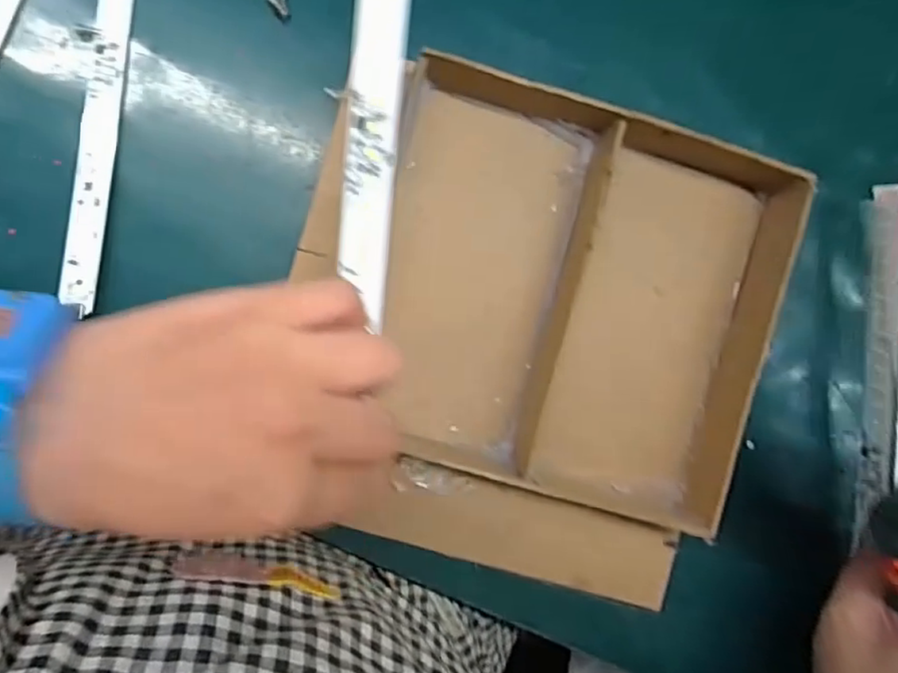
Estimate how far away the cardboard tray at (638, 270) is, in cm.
34.1
